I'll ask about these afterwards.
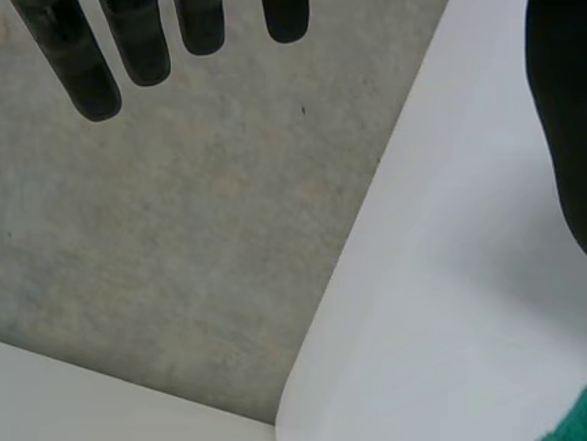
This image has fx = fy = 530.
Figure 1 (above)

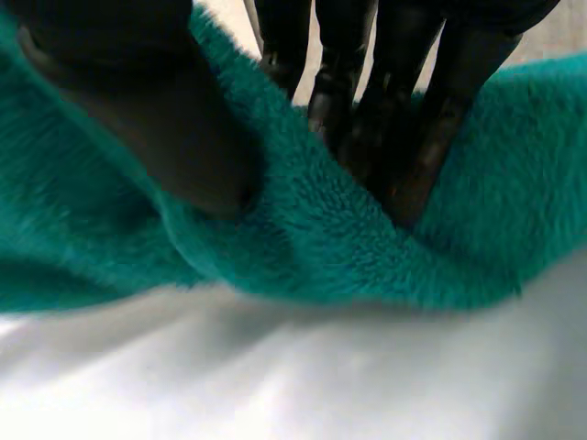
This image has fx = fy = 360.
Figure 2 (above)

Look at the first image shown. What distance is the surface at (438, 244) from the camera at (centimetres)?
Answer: approx. 35.6 cm
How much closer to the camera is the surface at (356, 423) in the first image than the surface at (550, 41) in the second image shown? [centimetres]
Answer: 10.1 cm
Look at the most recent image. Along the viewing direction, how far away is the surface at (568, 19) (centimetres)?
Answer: approx. 46.5 cm
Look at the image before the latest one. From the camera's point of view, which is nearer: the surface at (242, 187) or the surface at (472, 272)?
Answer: the surface at (472, 272)
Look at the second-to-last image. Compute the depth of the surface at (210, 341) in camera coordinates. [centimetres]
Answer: approx. 61.4 cm
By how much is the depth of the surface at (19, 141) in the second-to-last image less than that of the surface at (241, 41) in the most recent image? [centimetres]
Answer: 24.1 cm
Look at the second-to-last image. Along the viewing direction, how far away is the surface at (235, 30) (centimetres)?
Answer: approx. 54.2 cm
